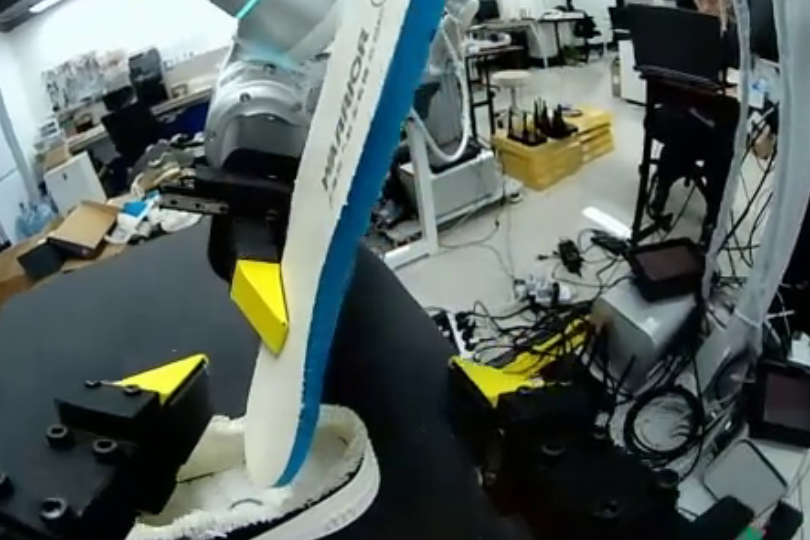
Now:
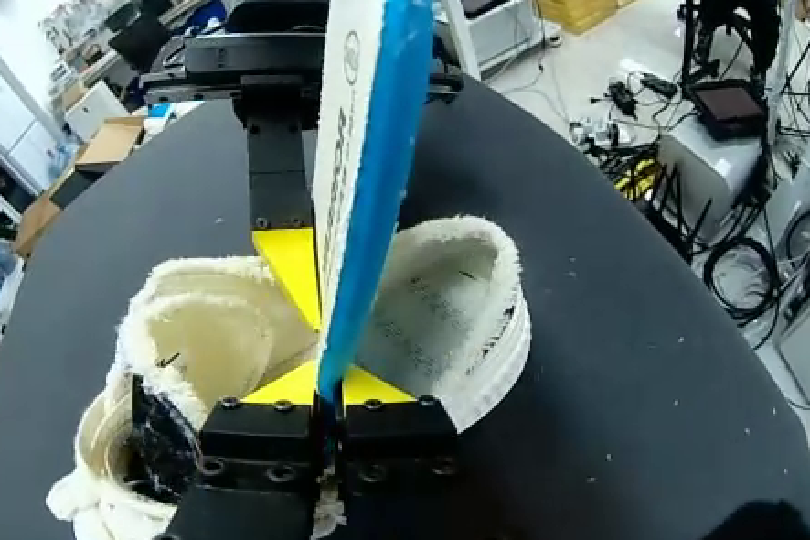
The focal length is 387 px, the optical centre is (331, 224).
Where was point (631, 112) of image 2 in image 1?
[576, 270]
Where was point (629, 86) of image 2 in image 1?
[579, 245]
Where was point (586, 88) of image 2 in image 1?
[536, 245]
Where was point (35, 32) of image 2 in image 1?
[38, 80]
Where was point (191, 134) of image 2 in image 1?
[160, 262]
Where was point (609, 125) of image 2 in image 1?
[551, 283]
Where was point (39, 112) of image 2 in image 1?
[21, 162]
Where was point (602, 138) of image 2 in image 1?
[543, 295]
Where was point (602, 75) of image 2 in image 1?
[554, 233]
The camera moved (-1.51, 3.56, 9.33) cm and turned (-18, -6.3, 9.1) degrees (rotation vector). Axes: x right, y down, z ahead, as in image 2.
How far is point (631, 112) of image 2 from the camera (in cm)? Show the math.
Same point in image 1: (576, 270)
Lens distortion: too large to triangulate
Depth by eye ≈ 107.1 cm
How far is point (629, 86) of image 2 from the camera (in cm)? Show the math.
Same point in image 1: (579, 245)
Lens distortion: too large to triangulate
Depth by eye ≈ 115.3 cm
